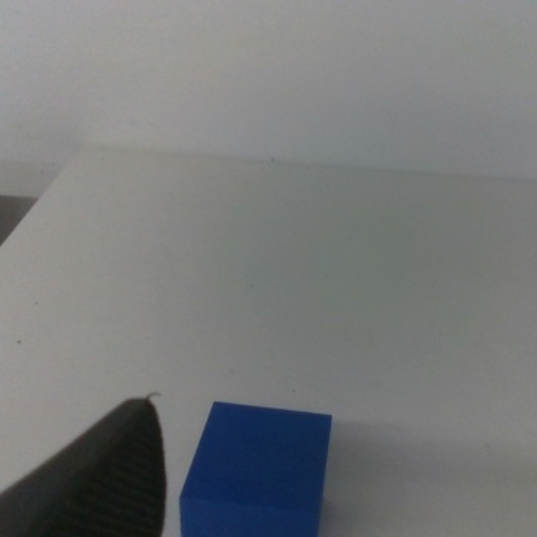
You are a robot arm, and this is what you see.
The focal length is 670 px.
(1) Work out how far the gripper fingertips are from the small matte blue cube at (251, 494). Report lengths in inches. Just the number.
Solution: 5.8
